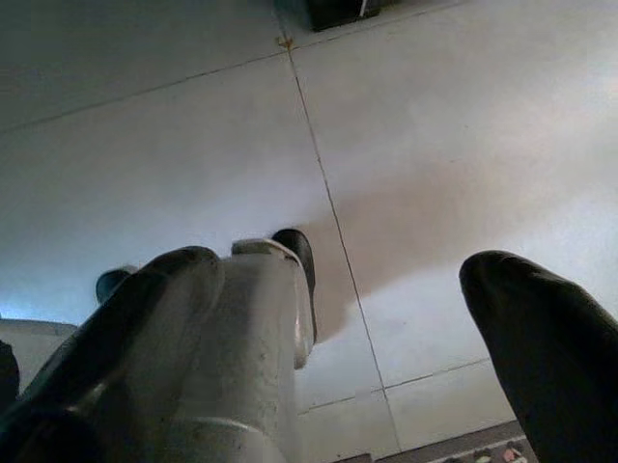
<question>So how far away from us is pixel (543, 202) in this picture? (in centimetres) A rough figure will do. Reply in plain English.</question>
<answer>Pixel (543, 202) sits 60cm from the camera.</answer>
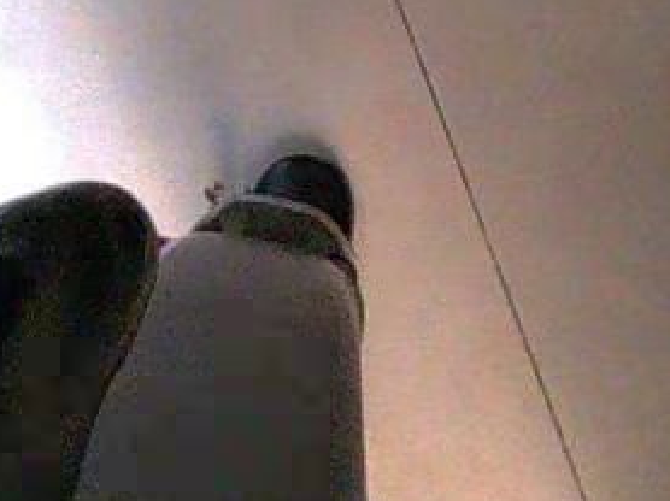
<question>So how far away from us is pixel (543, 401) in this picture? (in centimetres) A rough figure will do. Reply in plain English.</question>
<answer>Pixel (543, 401) sits 63cm from the camera.</answer>
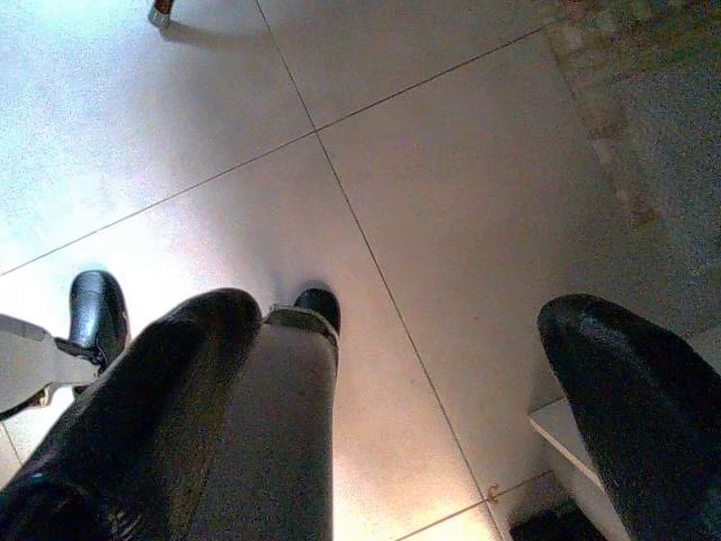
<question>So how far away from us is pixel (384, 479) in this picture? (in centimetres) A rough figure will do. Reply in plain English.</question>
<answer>Pixel (384, 479) sits 63cm from the camera.</answer>
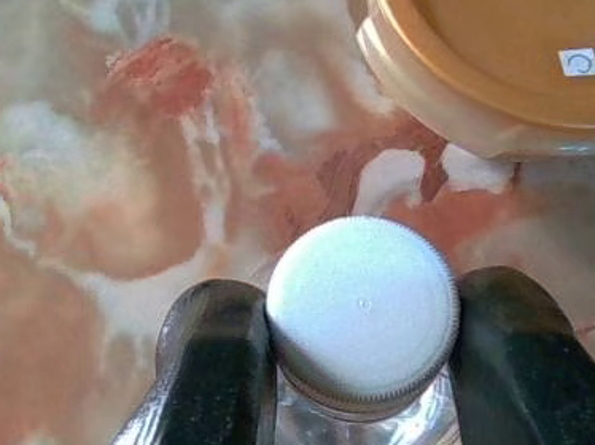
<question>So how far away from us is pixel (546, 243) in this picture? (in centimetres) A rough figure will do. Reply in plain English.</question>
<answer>Pixel (546, 243) sits 23cm from the camera.</answer>
